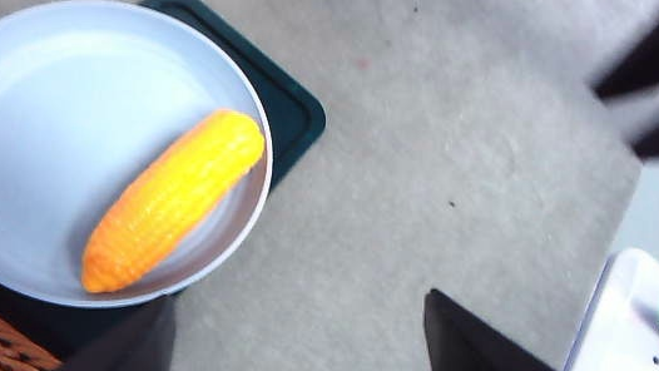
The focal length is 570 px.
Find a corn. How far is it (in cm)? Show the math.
Position in the image: (168, 201)
Edges: (83, 285), (250, 118)
Span in pixels = sqrt((250 - 83)**2 + (285 - 118)**2) = 236 px
Actual span ~ 13.7 cm
Distance = focal length * actual span / span in pixels = 570 * 13.7 / 236 = 33.1 cm
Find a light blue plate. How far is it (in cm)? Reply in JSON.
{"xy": [50, 108], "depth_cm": 36.8}
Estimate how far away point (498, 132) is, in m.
0.482
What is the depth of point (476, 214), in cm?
43.9
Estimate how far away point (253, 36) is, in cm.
44.8
